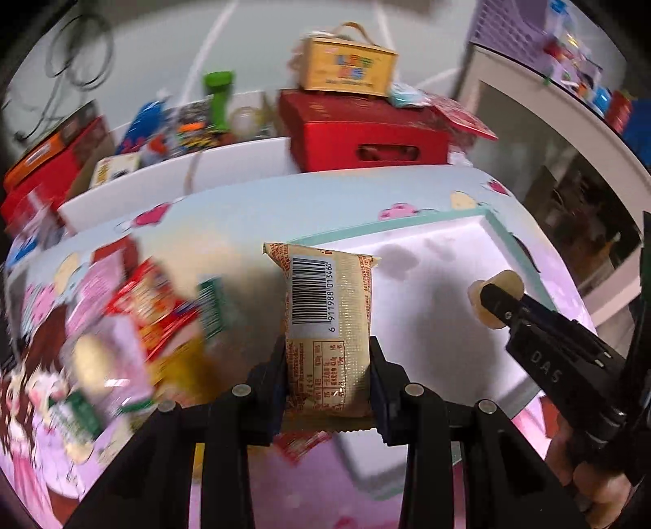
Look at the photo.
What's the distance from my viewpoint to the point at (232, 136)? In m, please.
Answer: Approximately 0.401 m
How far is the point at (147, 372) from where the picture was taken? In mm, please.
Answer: Approximately 165 mm
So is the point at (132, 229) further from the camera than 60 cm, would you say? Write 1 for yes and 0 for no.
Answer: 0
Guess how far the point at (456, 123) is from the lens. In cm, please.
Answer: Approximately 41.5 cm
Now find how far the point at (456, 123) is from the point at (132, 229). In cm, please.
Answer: Approximately 62.8 cm
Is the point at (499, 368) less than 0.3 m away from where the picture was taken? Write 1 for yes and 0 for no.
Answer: 1
